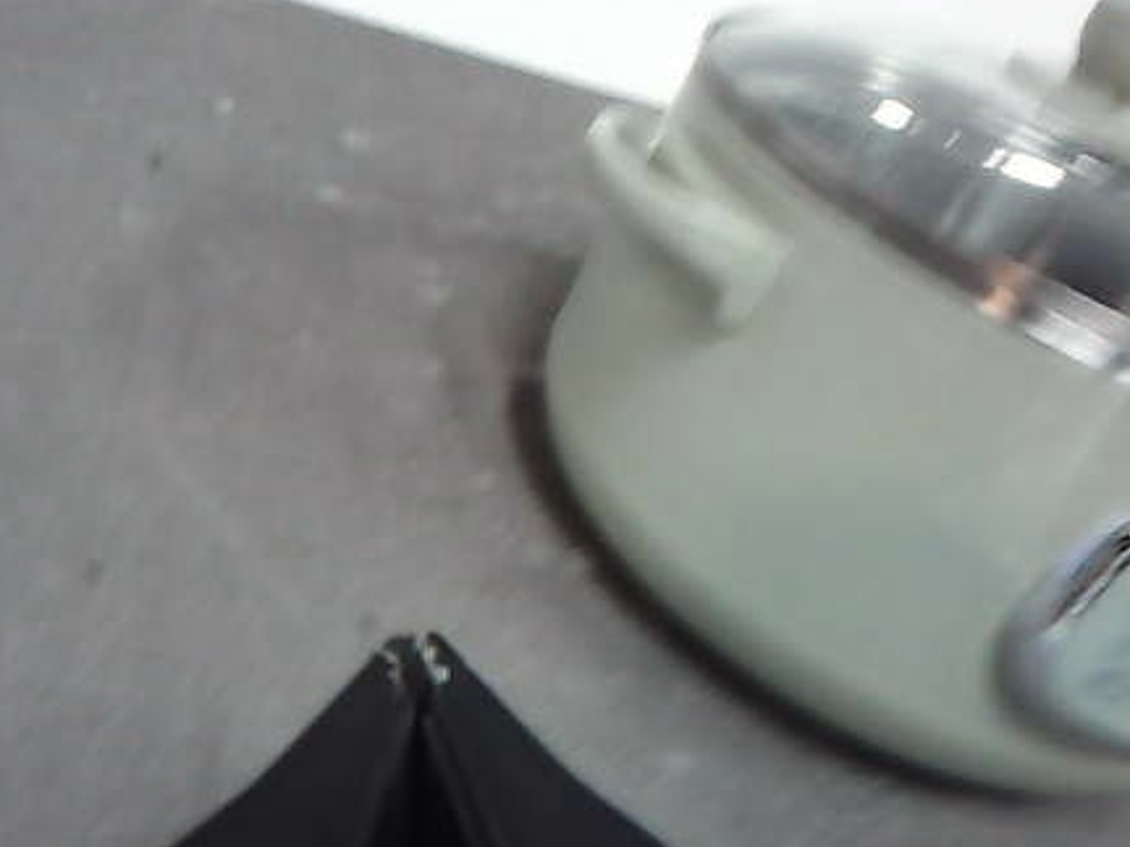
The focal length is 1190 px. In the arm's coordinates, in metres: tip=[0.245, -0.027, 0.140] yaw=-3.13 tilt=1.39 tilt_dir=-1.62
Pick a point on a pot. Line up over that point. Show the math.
Pot: pixel (869, 486)
Where the gripper would land: below the image
Offset right in the image ≈ 0.128 m
Offset up in the image ≈ 0.141 m
Image right, in the arm's axes = (cos(yaw), sin(yaw)) = (cos(-3.13), sin(-3.13)) = (-1.000, -0.012)
Image up, in the arm's axes = (-sin(yaw), cos(yaw)) = (0.012, -1.000)
Move = offset right × image right + offset up × image up = 0.128 × (-1.000, -0.012) + 0.141 × (0.012, -1.000) = (-0.126, -0.143) m
Target = tip + move = (0.245, -0.027) + (-0.126, -0.143) = (0.119, -0.170) m
Length of the move = √((-0.126)² + (-0.143)²) = 0.191 m
Already lined up (within 0.02 m)? 0.191 ≥ 0.02, so no
